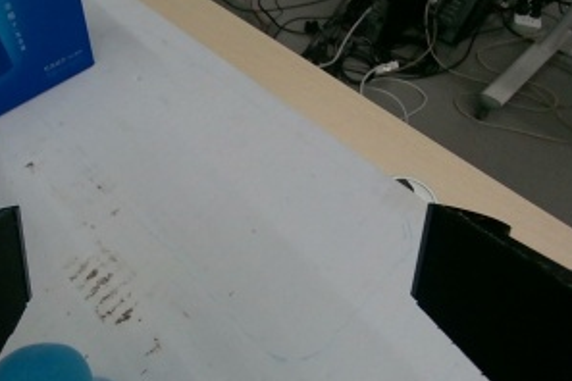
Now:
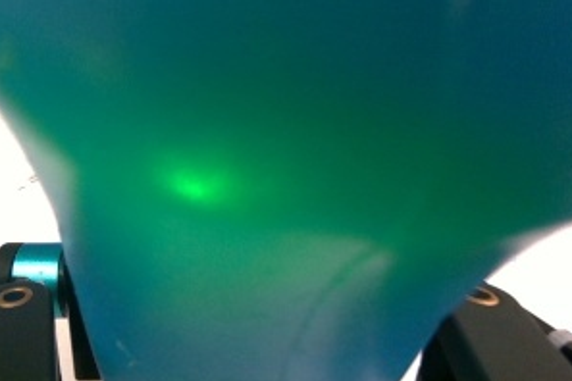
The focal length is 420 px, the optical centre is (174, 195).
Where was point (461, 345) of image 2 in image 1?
out of view
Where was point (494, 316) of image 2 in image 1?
out of view
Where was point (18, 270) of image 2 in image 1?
on the gripper
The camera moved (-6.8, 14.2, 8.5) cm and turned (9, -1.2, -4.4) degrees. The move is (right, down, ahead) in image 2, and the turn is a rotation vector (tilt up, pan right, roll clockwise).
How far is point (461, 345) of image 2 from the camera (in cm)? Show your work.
Match in image 1: out of view, so can't triangulate
Depth ≈ 6.5 cm
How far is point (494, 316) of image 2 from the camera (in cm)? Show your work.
Match in image 1: out of view, so can't triangulate
Depth ≈ 7.0 cm
